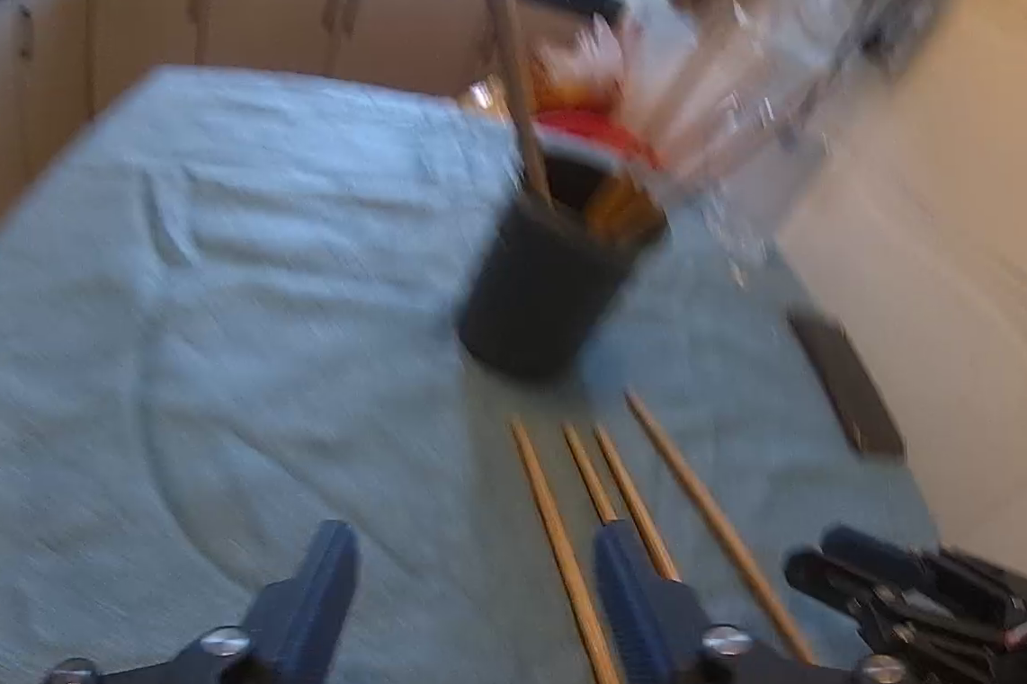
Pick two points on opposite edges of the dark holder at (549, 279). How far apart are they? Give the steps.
Actual size ≈ 6.3 cm
Opposite edges: (496, 231), (614, 297)
Size in pixels = √((614 − 496)² + (297 − 231)²) = 135 px
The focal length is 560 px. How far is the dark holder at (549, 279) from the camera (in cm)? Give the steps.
Depth = focal length × actual size / size in pixels = 560 × 6.3 / 135 = 26.1 cm
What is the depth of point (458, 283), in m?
0.332
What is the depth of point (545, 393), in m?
0.294
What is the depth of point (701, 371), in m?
0.354
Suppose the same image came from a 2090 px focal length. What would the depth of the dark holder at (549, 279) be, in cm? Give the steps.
Depth = focal length × actual size / size in pixels = 2090 × 6.3 / 135 = 97.5 cm
